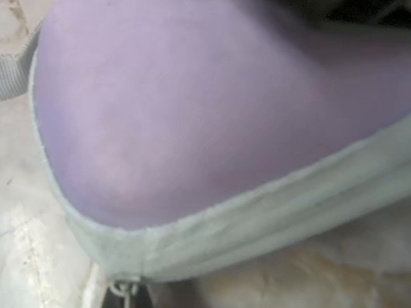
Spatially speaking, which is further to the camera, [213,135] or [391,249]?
[391,249]

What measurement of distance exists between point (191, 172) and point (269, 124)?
18 mm

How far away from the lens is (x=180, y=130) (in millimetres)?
77

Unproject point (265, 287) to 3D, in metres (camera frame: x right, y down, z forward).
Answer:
(0.015, 0.033, 0.114)

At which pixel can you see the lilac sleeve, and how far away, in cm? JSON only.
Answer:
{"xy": [176, 98], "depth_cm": 8.0}

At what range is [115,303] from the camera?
0.287 ft

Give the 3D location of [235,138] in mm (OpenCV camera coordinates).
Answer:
(5, -3, 77)

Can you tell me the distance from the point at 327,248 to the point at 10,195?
105 millimetres

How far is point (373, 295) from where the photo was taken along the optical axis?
113 millimetres

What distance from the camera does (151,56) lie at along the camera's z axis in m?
0.087

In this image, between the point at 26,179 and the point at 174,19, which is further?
the point at 26,179

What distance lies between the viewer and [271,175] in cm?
8.0

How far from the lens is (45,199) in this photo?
0.413 ft

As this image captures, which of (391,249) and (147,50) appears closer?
(147,50)

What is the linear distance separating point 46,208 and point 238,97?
0.083 meters

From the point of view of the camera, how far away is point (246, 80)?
0.261ft

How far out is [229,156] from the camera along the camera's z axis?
0.077 metres

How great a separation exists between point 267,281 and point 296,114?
54 millimetres
